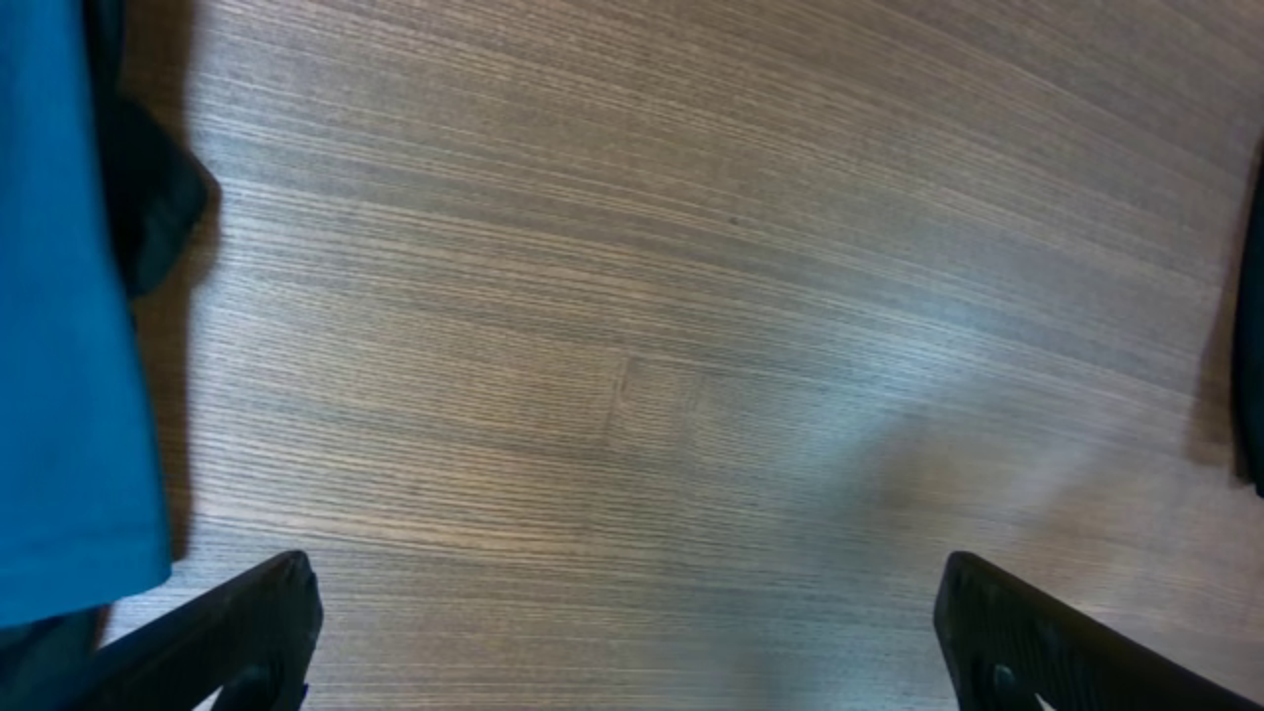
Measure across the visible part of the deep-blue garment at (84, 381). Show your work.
Actual span ≈ 18.0 cm
Edge pixels: (84, 64), (84, 607)
Apparent span = 607 - 64 = 543 px
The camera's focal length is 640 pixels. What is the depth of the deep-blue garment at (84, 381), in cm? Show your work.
Distance from the camera = focal length × actual span / apparent span = 640 × 18.0 / 543 = 21.2 cm
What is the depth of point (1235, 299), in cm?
38.9
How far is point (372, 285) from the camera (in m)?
0.25
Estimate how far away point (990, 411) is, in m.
0.35
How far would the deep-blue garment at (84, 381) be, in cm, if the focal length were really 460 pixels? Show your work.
Distance from the camera = focal length × actual span / apparent span = 460 × 18.0 / 543 = 15.2 cm
